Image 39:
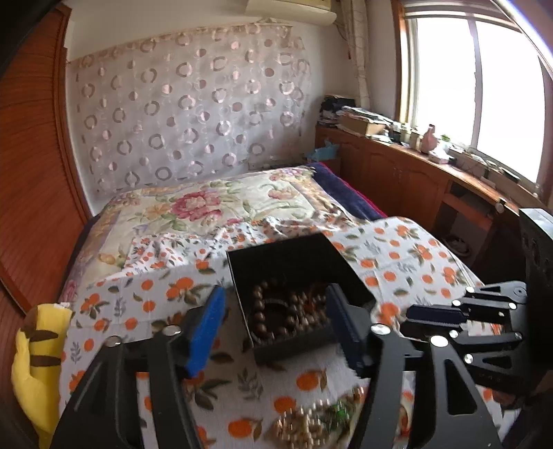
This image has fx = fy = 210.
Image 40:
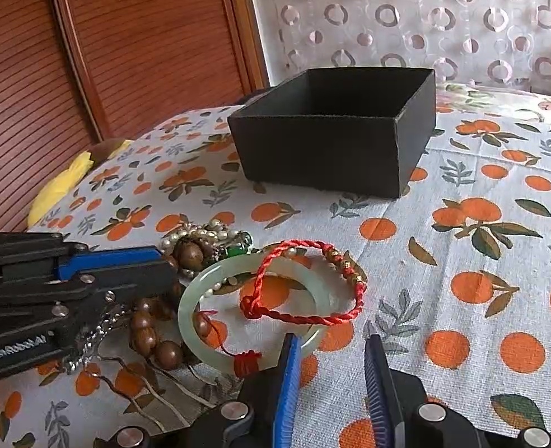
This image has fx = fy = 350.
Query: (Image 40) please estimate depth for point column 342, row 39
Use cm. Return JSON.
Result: {"value_cm": 194.6}
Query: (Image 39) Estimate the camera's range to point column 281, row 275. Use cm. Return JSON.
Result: {"value_cm": 28.0}
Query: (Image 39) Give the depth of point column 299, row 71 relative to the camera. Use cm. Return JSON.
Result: {"value_cm": 162.3}
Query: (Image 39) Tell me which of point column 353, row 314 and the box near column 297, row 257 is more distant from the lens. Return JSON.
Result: {"value": "box near column 297, row 257"}
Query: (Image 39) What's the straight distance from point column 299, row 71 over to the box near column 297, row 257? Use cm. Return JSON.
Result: {"value_cm": 212.1}
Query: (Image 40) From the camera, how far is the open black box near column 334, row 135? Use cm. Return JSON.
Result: {"value_cm": 20.7}
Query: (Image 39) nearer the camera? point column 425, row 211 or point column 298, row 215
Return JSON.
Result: {"value": "point column 298, row 215"}
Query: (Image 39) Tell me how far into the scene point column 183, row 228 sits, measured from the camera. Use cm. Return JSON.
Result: {"value_cm": 87.0}
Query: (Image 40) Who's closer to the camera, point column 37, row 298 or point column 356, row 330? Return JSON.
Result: {"value": "point column 37, row 298"}
